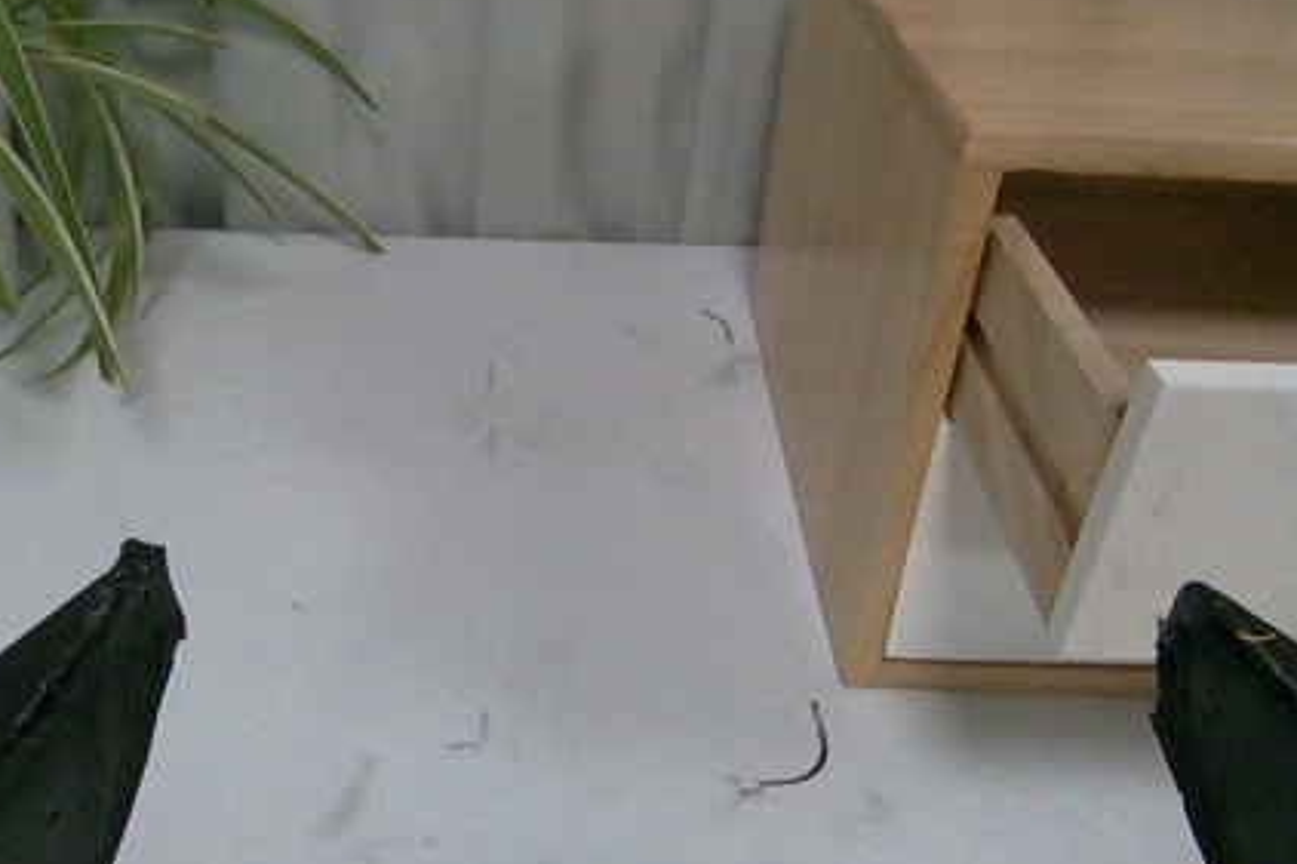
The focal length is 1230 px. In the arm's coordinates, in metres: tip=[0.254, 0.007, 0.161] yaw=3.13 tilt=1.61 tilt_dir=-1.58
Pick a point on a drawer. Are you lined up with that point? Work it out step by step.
Drawer: pixel (1218, 385)
Spot straight below the gripper: below the image
Error right in the image ~ 0.127 m
Error up in the image ~ 0.123 m
Image right, in the arm's axes = (cos(yaw), sin(yaw)) = (cos(3.13), sin(3.13)) = (-1.000, 0.012)
Image up, in the arm's axes = (-sin(yaw), cos(yaw)) = (-0.012, -1.000)
Move = error right * image right + error up * image up = 0.127 * (-1.000, 0.012) + 0.123 * (-0.012, -1.000) = (-0.128, -0.121) m
New position = tip + move = (0.254, 0.007) + (-0.128, -0.121) = (0.126, -0.114) m
Distance to move = sqrt((-0.128)**2 + (-0.121)**2) = 0.176 m
Lined up (within 0.02 m)? 0.176 >= 0.02, so no
